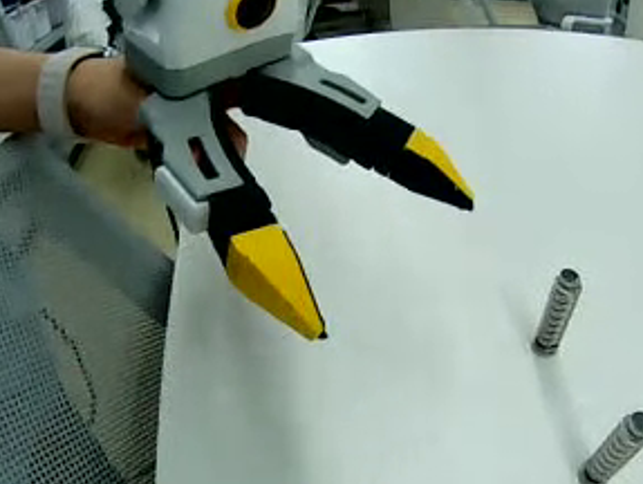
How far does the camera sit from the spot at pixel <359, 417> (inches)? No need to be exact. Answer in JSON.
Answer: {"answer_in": 9}
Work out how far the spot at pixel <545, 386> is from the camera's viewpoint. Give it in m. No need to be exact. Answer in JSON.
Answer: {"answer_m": 0.23}
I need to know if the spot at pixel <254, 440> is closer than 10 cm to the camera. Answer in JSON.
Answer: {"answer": false}
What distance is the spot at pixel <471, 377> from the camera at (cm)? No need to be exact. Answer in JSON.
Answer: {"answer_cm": 25}
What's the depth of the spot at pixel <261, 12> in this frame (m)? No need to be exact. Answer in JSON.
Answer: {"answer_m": 0.19}
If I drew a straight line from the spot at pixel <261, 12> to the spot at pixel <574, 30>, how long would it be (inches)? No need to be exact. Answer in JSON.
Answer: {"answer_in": 72}
